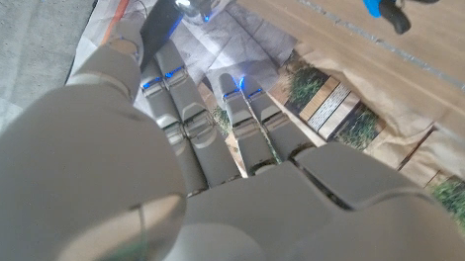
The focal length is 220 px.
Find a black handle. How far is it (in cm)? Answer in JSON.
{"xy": [392, 13], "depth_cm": 16.5}
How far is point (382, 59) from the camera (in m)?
0.345
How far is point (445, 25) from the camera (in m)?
0.188
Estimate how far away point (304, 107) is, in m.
0.564
